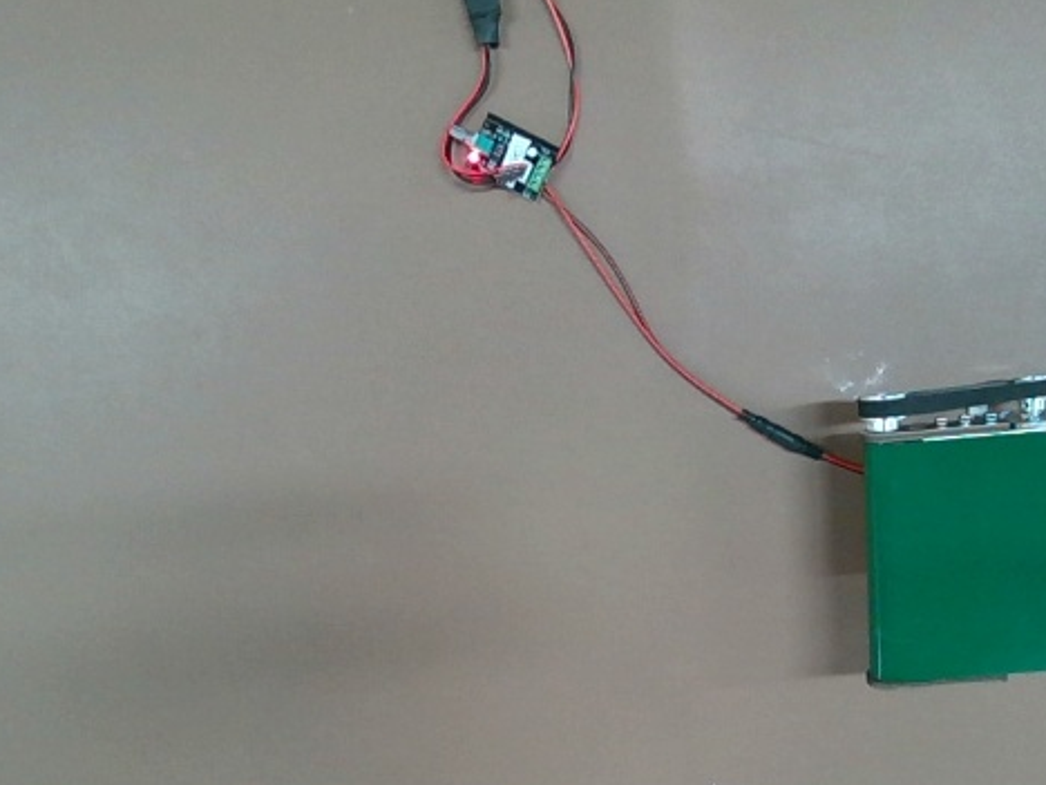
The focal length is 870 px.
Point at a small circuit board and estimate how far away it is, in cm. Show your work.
Location: (508, 150)
Edges: (471, 137), (549, 176)
Size in pixels = √((549 − 471)² + (176 − 137)²) = 87 px
True size ≈ 5.3 cm
Distance from the camera = focal length × true size / size in pixels = 870 × 5.3 / 87 = 53.0 cm
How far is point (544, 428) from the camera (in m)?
0.571
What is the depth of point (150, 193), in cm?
54.7
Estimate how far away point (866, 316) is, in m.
0.552
